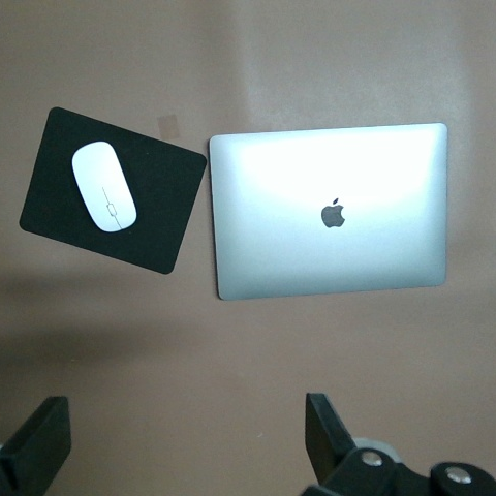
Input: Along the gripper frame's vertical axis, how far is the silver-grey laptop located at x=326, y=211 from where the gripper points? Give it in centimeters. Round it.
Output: 8 up
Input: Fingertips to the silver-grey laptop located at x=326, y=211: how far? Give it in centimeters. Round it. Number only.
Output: 40
